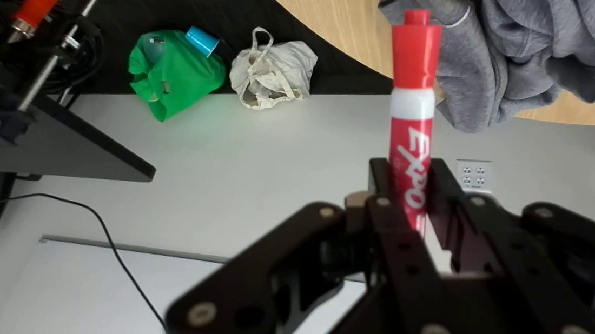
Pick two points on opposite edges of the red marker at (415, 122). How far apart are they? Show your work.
Actual size ≈ 1.5 cm
Opposite edges: (391, 121), (431, 124)
Apparent size = √((431 − 391)² + (124 − 121)²) = 40 px
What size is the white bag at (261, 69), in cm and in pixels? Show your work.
Actual size ≈ 32.2 cm
Opposite edges: (233, 59), (309, 86)
Apparent size = √((309 − 233)² + (86 − 59)²) = 81 px
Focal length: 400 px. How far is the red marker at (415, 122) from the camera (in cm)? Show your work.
Depth = focal length × actual size ÷ apparent size = 400 × 1.5 ÷ 40 = 15.0 cm
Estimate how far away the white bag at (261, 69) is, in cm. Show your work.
Depth = focal length × actual size ÷ apparent size = 400 × 32.2 ÷ 81 = 159.0 cm
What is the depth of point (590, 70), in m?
0.383
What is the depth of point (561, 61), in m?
0.378
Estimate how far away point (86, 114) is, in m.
2.013
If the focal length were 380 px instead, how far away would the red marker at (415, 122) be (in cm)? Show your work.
Depth = focal length × actual size ÷ apparent size = 380 × 1.5 ÷ 40 = 14.2 cm
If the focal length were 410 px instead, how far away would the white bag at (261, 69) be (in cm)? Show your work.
Depth = focal length × actual size ÷ apparent size = 410 × 32.2 ÷ 81 = 163.0 cm
